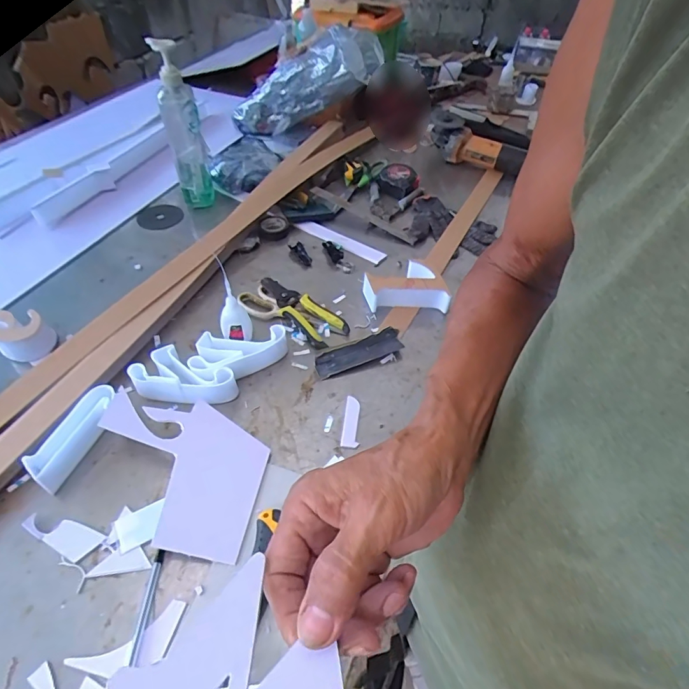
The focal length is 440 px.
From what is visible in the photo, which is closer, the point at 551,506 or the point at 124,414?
the point at 551,506

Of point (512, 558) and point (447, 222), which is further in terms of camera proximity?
point (447, 222)

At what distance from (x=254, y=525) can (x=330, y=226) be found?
604 mm

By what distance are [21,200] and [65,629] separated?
80.1cm

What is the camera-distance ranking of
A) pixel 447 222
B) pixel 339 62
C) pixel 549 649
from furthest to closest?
1. pixel 339 62
2. pixel 447 222
3. pixel 549 649

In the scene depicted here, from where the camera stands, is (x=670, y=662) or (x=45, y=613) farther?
(x=45, y=613)

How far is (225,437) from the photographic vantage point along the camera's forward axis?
54.2 centimetres

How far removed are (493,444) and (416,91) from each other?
4.518 ft

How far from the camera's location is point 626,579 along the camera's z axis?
21.7 cm

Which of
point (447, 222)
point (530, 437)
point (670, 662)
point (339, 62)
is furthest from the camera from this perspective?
point (339, 62)

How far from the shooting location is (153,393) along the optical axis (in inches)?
23.01

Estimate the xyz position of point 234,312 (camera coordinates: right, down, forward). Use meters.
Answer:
(-0.158, -0.046, 0.630)

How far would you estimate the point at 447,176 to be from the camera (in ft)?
3.453

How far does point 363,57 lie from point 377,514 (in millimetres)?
1179

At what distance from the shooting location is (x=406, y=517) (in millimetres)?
212

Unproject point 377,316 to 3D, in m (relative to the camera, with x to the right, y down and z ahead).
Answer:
(0.054, -0.045, 0.717)

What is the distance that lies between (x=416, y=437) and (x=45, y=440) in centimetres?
47.2

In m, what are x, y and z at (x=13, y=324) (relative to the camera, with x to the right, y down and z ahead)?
(-0.471, -0.029, 0.623)

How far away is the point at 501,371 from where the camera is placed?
12.38 inches

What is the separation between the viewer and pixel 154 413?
1.772 ft

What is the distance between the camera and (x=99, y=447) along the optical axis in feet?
1.746

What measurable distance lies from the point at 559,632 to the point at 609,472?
0.284 feet

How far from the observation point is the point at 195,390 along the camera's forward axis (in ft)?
1.884
